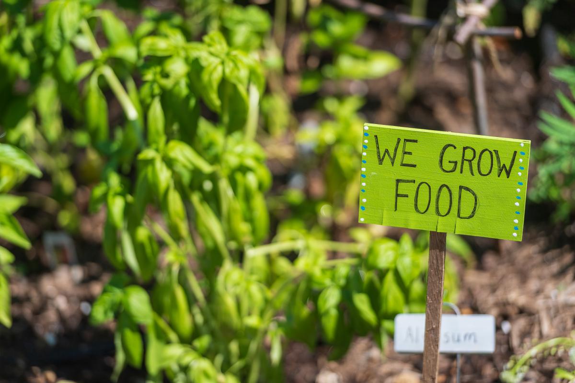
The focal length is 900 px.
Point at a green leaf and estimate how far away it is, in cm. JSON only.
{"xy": [96, 111], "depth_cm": 83.7}
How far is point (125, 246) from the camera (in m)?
0.82
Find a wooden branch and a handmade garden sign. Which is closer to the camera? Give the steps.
Wooden branch: at (477, 86), depth ≈ 99.7 cm
Handmade garden sign: at (443, 181), depth ≈ 70.4 cm
Compare the depths: 70.4 < 99.7
Closer: handmade garden sign
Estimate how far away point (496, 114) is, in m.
1.26
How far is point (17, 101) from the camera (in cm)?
91.0
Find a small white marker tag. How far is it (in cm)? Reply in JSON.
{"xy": [451, 333], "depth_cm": 79.9}
